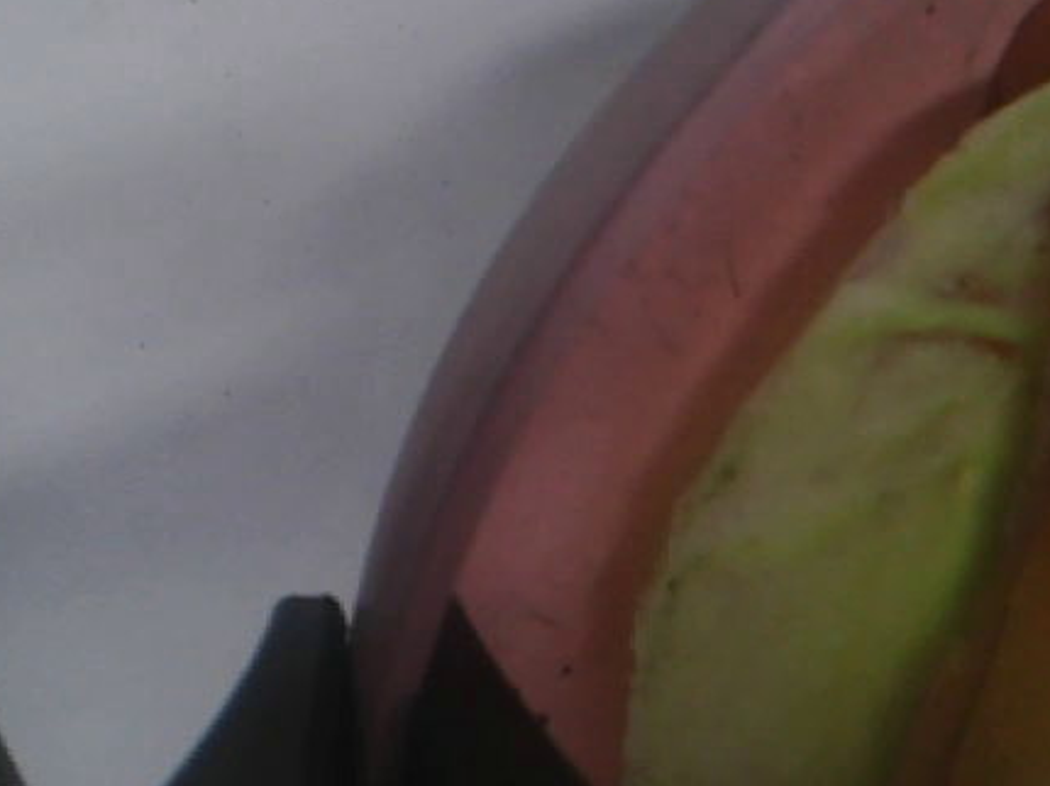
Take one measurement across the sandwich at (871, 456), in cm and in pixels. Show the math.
Physical size ≈ 3.0 cm
Edges: (746, 403), (1005, 513)
Size in the image = √((1005 − 746)² + (513 − 403)²) = 281 px
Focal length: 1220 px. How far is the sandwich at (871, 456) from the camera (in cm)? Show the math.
Distance = focal length × physical size ÷ size in the image = 1220 × 3.0 ÷ 281 = 13.0 cm
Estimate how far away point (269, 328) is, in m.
0.264
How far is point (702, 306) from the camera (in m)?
0.124
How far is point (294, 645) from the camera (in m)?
0.103
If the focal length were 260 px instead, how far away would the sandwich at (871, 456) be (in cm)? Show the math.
Distance = focal length × physical size ÷ size in the image = 260 × 3.0 ÷ 281 = 2.8 cm
